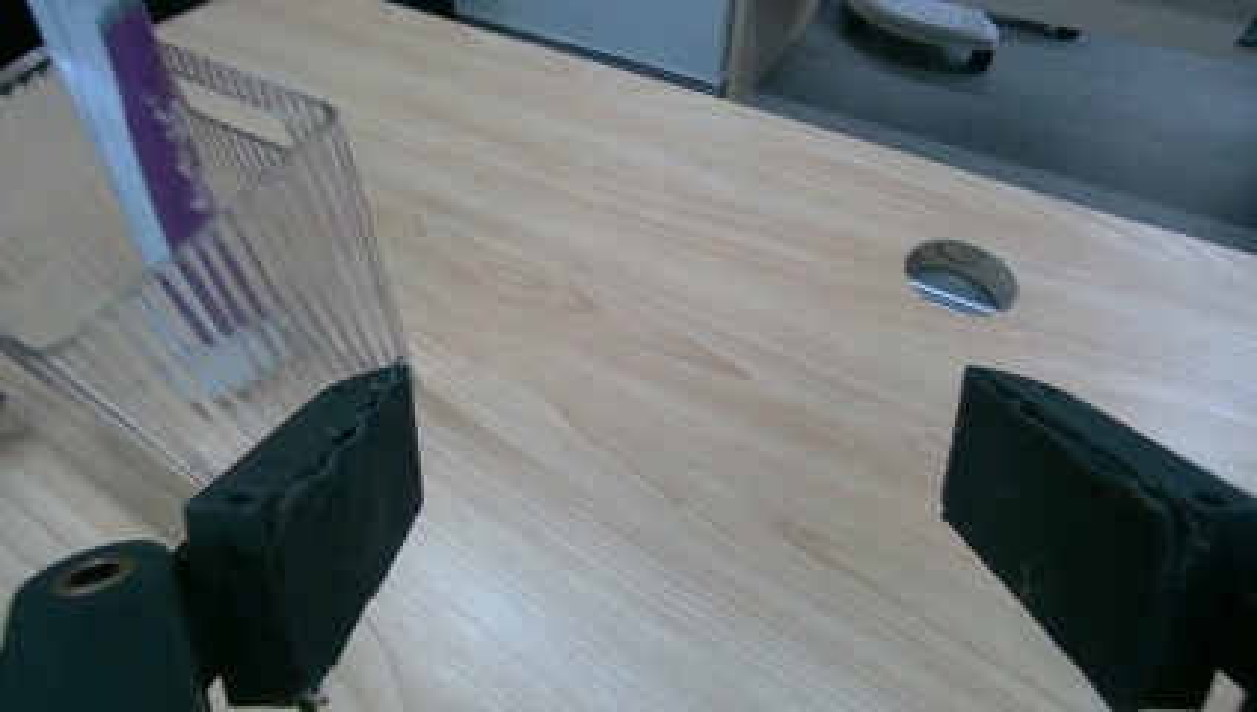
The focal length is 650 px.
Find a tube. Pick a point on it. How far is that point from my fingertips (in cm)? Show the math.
Where the fingertips would meet: at (678, 393), depth ≈ 11.2 cm
Tube: at (149, 146), depth ≈ 19.6 cm
Ahead = object depth - fingertip depth = 19.6 - 11.2 = 8.4 cm
Right of the fingertips ≈ -15.5 cm
Down from the fingertips ≈ -7.1 cm
Total distance = √(ahead² + right² + down²) = √(8.4² + (-15.5)² + (-7.1)²) = 19.0 cm
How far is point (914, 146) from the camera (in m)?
1.383
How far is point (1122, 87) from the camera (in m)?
1.539
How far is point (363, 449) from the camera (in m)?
0.077
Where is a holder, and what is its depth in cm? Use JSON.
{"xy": [194, 312], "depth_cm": 15.6}
